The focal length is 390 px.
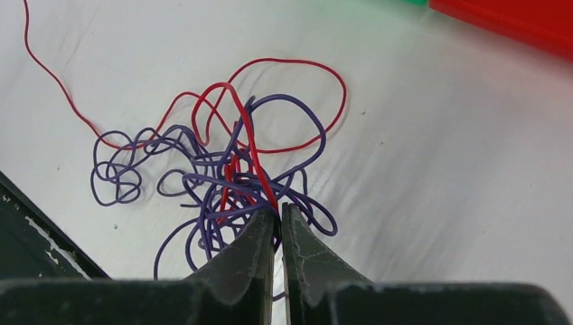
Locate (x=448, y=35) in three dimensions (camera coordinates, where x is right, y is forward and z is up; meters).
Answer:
(0.089, 0.215, 0.069)

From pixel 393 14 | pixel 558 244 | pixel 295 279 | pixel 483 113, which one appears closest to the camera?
pixel 295 279

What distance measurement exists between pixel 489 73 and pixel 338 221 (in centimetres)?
11.0

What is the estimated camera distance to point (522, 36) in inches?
6.94

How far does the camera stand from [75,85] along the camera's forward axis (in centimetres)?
30.6

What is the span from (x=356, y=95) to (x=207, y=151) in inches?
3.90

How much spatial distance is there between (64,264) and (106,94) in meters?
0.127

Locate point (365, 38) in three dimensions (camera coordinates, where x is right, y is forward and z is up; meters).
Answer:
(0.047, 0.231, 0.073)

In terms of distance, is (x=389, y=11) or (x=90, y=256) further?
(x=90, y=256)

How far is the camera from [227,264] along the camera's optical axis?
8.6 centimetres

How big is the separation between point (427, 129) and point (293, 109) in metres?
0.078

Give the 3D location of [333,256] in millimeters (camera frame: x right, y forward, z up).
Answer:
(11, 94, -23)

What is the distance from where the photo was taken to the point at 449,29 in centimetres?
21.6

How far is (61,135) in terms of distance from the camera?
11.78 inches

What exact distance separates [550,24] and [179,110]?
0.211 m

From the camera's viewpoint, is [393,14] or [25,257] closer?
[393,14]

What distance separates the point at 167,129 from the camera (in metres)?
0.265

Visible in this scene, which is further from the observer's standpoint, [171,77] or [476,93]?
[171,77]

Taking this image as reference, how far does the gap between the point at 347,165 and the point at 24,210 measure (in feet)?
0.821

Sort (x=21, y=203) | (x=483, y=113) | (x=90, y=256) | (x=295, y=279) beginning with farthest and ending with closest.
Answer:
1. (x=21, y=203)
2. (x=90, y=256)
3. (x=483, y=113)
4. (x=295, y=279)

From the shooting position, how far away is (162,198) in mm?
255

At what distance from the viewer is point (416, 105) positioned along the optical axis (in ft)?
0.699

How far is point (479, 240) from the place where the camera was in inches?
7.44
